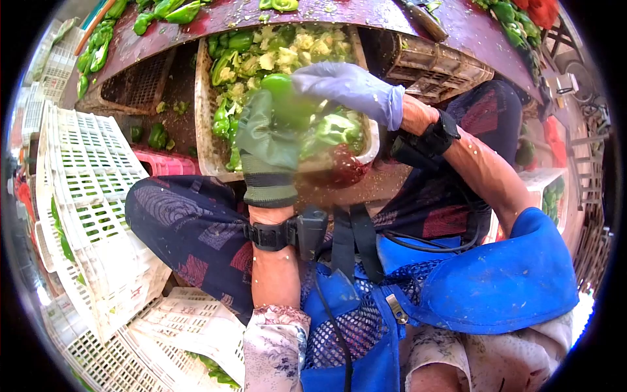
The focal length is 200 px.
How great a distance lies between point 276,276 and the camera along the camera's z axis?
0.237 meters

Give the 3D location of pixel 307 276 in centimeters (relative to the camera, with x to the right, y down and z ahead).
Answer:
(-0.7, 14.0, 28.0)

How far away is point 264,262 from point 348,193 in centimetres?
45.1

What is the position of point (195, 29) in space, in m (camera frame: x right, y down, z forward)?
(-0.241, -0.318, 0.269)

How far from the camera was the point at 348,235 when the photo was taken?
29.0cm

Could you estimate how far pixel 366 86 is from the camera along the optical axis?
19.3 centimetres

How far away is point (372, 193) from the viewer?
644 millimetres

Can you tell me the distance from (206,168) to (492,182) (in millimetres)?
479

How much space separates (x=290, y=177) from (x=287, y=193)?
19 millimetres

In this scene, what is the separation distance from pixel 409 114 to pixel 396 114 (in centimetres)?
1.6

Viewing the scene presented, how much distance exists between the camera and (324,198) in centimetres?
64.1

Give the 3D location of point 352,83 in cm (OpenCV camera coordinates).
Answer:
(4.5, -11.0, 19.8)

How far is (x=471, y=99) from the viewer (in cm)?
25.9

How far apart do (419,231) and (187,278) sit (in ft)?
1.160

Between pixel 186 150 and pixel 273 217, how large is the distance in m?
0.640

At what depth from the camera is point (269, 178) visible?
221 mm

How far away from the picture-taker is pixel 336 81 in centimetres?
20.2

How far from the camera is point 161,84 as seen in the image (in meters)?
0.614
